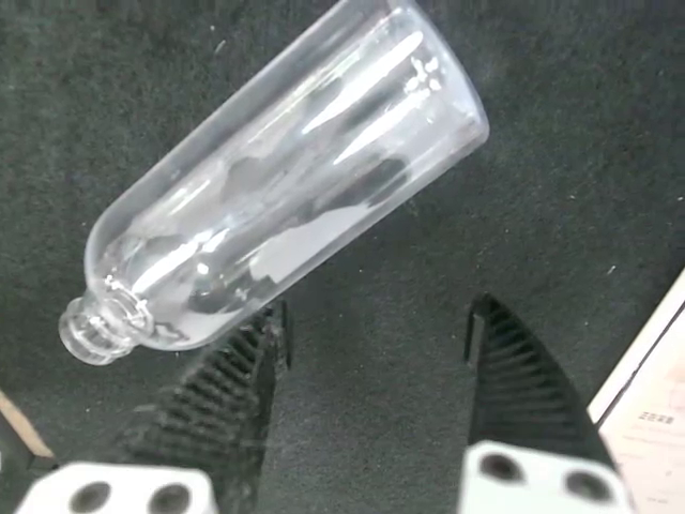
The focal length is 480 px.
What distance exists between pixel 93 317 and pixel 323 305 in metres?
0.07

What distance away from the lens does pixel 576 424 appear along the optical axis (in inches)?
3.40

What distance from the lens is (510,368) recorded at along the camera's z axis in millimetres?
103

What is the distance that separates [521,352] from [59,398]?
14.5 centimetres

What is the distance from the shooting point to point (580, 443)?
0.08m

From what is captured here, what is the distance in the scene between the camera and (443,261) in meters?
0.15

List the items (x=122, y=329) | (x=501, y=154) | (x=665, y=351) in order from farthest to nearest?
(x=665, y=351) > (x=501, y=154) > (x=122, y=329)

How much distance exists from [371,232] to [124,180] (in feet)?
0.23

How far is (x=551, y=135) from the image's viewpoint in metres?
0.13

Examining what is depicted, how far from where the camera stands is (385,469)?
18.5 cm

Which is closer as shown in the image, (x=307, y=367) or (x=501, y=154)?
(x=501, y=154)

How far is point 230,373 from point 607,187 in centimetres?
11.4

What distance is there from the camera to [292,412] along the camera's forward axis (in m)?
0.17

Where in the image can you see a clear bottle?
(278,182)

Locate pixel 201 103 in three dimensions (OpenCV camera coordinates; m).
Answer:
(-0.034, -0.037, 0.123)

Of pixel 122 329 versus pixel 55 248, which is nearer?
pixel 122 329

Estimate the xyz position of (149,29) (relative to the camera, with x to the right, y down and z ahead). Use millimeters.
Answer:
(-44, -52, 115)

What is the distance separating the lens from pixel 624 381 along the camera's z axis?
165 millimetres
